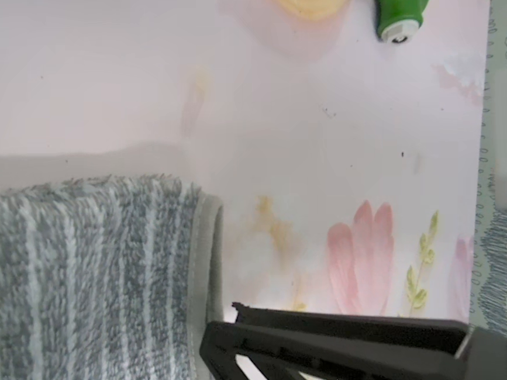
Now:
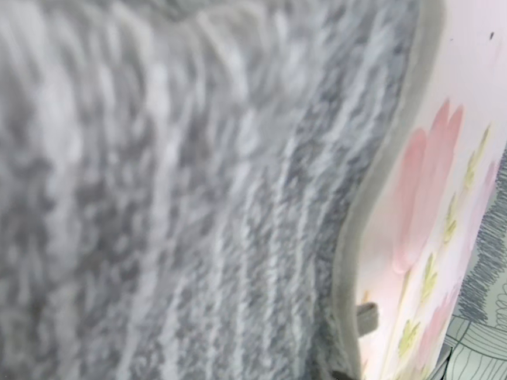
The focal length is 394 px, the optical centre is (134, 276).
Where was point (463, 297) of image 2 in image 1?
hidden
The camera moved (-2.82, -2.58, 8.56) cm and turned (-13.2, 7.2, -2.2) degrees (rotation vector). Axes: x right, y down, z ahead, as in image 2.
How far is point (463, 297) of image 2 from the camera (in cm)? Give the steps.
Match in image 1: hidden, so can't triangulate
Depth by eye ≈ 49.2 cm
